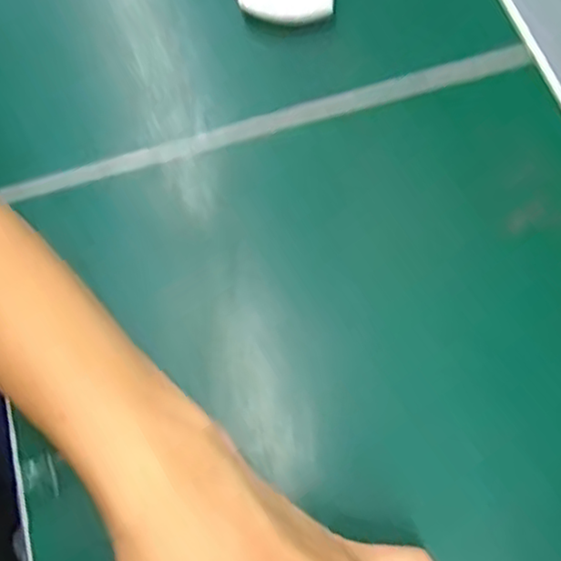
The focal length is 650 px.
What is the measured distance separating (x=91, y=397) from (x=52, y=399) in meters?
0.02

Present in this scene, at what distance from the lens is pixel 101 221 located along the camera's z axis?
387 millimetres

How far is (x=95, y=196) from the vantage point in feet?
1.26

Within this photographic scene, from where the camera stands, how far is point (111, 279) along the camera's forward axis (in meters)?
0.39

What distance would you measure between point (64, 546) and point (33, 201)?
7.29 inches

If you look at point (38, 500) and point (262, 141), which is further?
point (262, 141)

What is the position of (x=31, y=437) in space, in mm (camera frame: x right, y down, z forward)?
(-121, 76, 330)

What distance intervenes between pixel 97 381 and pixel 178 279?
133 millimetres

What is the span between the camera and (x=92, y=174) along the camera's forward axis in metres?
0.38

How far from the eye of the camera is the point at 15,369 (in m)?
0.28

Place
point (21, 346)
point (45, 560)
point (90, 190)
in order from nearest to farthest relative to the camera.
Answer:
point (21, 346) → point (45, 560) → point (90, 190)

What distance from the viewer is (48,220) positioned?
0.39 metres

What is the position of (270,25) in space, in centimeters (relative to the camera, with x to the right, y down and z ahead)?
(-0.7, -16.7, 41.7)

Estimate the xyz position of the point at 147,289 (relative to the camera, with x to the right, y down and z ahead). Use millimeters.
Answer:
(-80, 4, 395)

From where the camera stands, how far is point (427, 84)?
39.2 cm

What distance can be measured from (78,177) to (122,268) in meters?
0.06

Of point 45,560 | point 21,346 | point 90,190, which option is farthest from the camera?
point 90,190

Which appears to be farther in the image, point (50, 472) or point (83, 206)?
point (83, 206)

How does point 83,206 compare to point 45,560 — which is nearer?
point 45,560

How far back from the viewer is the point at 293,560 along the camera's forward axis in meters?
0.23

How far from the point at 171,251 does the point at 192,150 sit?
0.202ft

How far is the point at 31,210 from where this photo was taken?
38.3 cm

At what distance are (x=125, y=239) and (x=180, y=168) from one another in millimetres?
54
